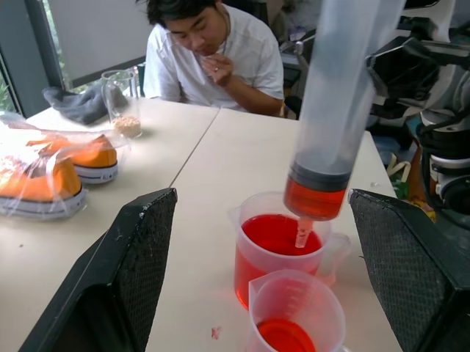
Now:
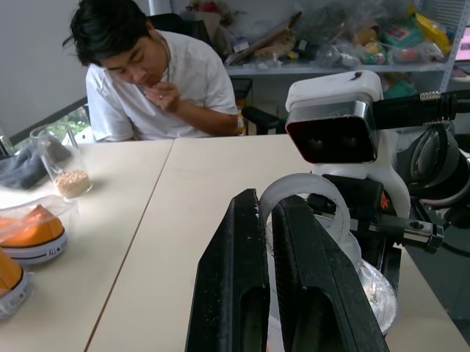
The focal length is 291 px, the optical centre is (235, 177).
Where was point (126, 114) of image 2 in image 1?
[178, 78]
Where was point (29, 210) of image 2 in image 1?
[93, 136]
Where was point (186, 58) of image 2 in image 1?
[245, 35]
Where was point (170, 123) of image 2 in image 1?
[217, 95]
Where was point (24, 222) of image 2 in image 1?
[89, 145]
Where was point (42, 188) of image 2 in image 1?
[99, 126]
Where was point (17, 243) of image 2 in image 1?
[80, 162]
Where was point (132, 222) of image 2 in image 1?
[173, 169]
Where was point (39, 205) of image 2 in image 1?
[102, 135]
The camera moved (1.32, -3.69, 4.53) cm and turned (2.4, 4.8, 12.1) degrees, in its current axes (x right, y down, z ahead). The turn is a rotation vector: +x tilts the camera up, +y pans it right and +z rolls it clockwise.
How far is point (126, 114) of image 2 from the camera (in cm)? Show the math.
In image 1: (178, 78)
Lens distortion: small
Without the rotation = (178, 78) rotated by (-2.4, -4.8, -12.1) degrees = (135, 106)
Disparity in x = 135 - 126 = 9 px, too small to triangulate
Depth by eye ≈ 97.3 cm
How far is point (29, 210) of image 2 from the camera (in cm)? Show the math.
In image 1: (93, 136)
Lens distortion: too large to triangulate
Depth by eye ≈ 37.4 cm
